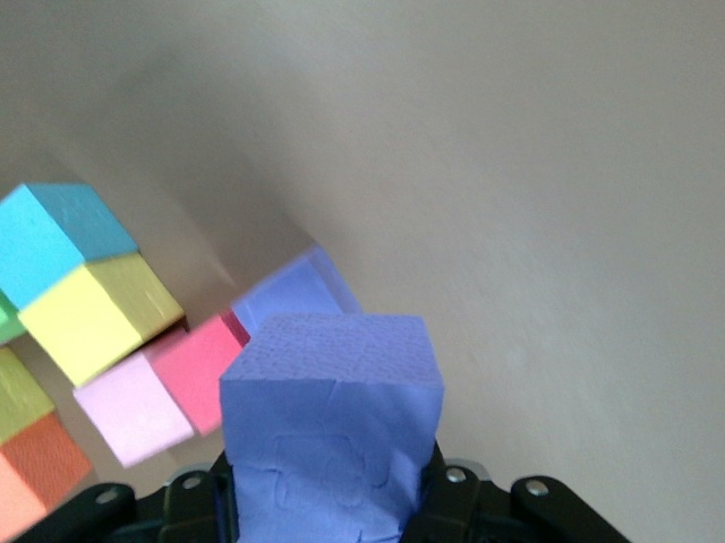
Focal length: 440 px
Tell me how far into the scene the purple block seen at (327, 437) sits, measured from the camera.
11.6 cm or so.

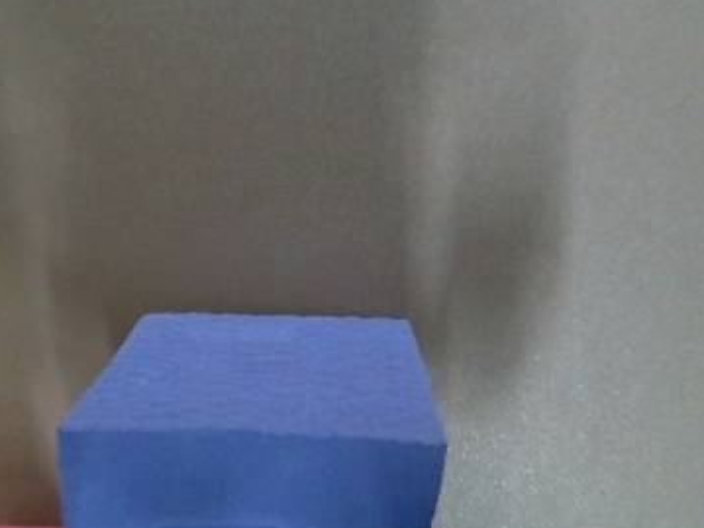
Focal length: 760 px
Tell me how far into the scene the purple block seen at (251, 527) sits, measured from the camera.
11.4 cm or so.

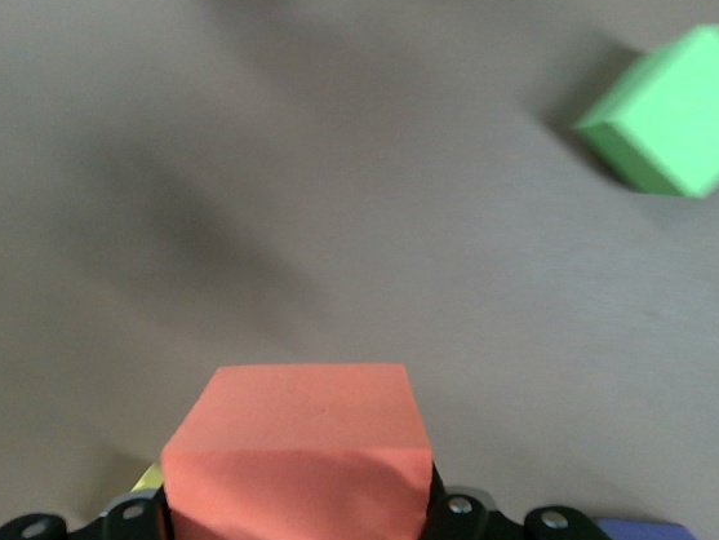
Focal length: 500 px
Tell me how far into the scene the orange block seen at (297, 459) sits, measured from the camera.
11.0 cm or so.

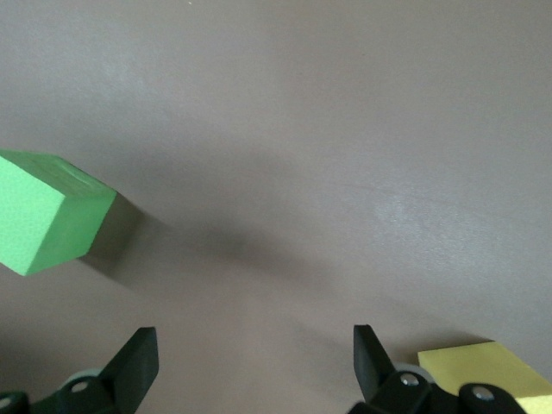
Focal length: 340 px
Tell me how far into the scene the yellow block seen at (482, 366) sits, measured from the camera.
22.5 cm or so.

